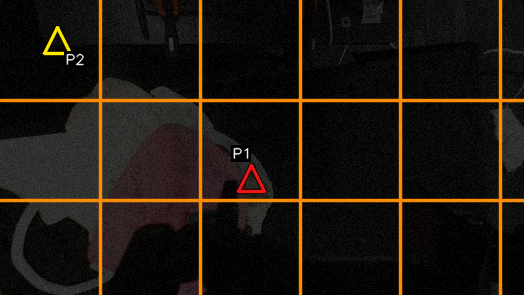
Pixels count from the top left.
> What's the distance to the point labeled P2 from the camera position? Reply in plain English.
Relative to the camera, the point labeled P2 sits at a depth of 444 mm.
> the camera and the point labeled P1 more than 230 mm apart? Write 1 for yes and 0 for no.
1
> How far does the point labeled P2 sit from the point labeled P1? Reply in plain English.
In the real scene, the point labeled P1 and the point labeled P2 are separated by 353 mm, point to point.
